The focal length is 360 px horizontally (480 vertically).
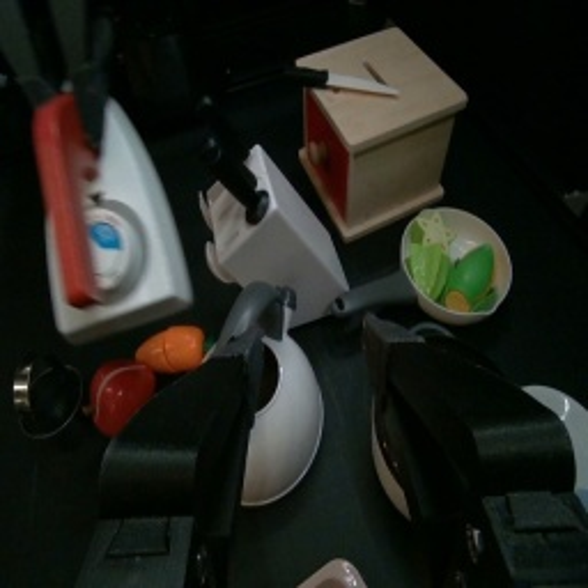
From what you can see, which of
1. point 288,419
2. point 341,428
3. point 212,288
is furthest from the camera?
point 212,288

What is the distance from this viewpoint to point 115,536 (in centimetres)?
6.9

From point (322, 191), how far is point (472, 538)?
0.480m

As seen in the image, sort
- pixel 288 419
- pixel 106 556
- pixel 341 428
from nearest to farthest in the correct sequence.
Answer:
pixel 106 556
pixel 288 419
pixel 341 428

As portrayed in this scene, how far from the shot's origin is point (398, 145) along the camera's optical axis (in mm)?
437

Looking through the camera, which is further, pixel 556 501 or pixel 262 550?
pixel 262 550

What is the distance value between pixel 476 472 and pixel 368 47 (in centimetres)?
52.4

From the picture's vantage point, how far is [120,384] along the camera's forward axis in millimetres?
350

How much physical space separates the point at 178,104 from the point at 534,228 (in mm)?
597

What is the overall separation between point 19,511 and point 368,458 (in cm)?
33.8

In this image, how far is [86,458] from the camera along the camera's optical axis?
1.199 feet

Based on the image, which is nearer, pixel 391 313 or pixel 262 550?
pixel 262 550

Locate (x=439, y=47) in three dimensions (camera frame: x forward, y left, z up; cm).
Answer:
(68.8, -28.1, 35.8)

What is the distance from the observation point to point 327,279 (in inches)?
15.36

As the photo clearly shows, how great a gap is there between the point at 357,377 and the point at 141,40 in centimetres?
53.6

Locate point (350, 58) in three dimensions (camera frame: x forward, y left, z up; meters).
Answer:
(0.493, -0.078, 0.244)

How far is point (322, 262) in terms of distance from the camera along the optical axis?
37.6 cm

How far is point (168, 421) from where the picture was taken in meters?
0.081

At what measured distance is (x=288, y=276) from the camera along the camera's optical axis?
1.208ft

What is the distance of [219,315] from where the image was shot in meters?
0.446

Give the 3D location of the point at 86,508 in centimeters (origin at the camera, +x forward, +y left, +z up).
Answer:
(34.1, 19.8, -15.3)

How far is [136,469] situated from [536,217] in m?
0.577

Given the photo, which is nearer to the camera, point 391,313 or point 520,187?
point 391,313
